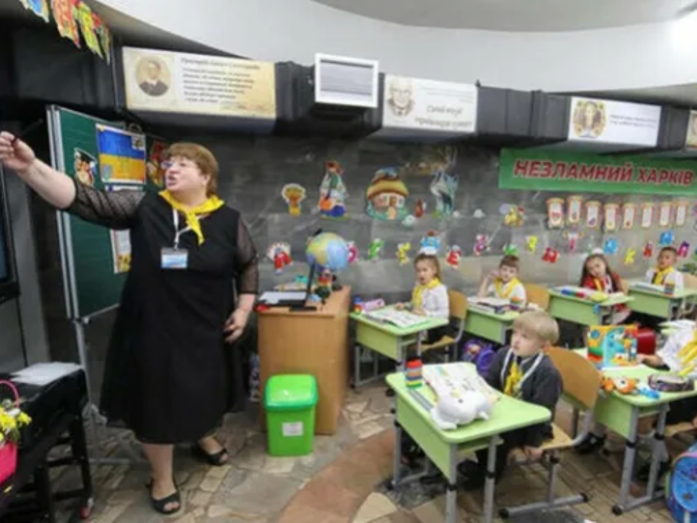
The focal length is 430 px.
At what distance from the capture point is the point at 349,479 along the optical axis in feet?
7.99

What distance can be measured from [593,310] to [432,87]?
2.42 meters

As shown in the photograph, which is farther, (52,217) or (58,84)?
(52,217)

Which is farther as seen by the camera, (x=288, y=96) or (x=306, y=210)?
(x=306, y=210)

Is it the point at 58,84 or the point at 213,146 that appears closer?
the point at 58,84

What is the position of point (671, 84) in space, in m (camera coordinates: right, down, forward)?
(2.76, -1.52, 3.38)

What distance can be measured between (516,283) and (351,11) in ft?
8.93

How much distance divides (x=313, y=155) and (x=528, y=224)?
237 cm

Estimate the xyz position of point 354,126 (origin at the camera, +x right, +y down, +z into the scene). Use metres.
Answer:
(0.06, -0.97, 3.10)

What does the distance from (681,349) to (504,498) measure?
136 centimetres

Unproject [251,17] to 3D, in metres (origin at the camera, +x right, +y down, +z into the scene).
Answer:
(-0.66, -1.72, 3.10)

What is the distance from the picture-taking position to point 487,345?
12.0ft

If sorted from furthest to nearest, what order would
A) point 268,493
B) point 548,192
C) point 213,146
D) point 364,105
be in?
point 548,192, point 213,146, point 364,105, point 268,493

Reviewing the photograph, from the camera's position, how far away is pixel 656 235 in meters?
4.92

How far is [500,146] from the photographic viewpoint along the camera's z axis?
3.98m

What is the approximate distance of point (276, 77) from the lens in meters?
2.86

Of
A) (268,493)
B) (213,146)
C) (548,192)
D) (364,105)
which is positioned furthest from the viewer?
(548,192)

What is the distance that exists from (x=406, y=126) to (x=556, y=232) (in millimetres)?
2370

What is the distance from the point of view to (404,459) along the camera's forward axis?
8.35 feet

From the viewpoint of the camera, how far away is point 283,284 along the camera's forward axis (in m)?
3.72

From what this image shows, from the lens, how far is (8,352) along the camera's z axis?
9.35 ft

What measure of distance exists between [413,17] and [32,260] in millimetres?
3376

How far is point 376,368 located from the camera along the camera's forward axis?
383 cm
